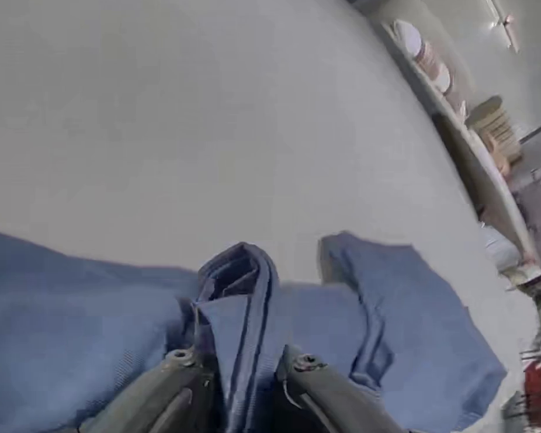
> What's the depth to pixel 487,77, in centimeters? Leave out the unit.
346
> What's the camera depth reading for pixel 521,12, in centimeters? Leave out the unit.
261
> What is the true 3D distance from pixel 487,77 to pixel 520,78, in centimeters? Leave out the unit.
61
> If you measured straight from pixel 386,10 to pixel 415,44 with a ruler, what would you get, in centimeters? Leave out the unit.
41
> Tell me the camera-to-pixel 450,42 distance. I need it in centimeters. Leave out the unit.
290
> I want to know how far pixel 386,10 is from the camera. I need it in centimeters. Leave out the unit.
252
